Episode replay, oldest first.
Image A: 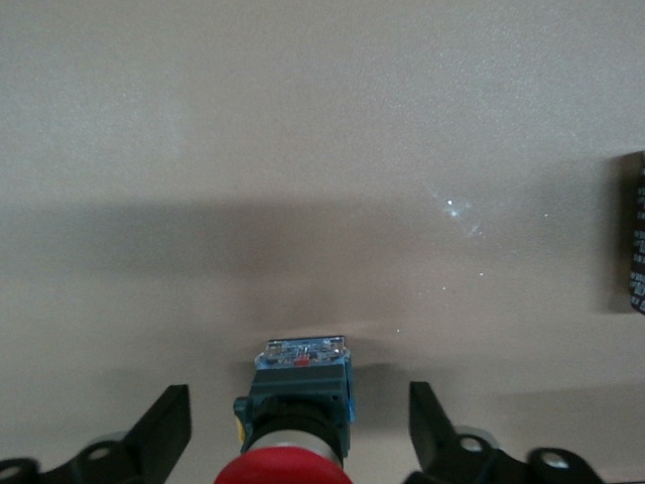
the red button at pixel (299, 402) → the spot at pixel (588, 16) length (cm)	17.0
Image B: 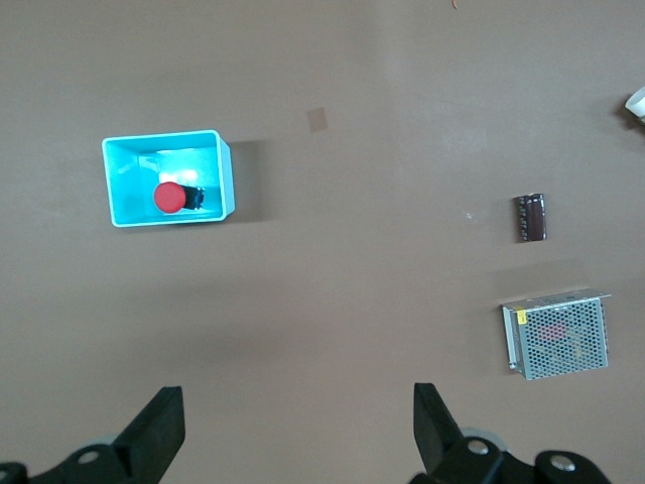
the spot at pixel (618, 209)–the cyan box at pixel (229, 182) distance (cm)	52.8
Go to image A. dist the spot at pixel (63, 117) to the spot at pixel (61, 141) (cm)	0.9
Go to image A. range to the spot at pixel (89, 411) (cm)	17.7
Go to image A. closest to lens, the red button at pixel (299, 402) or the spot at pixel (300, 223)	red button at pixel (299, 402)
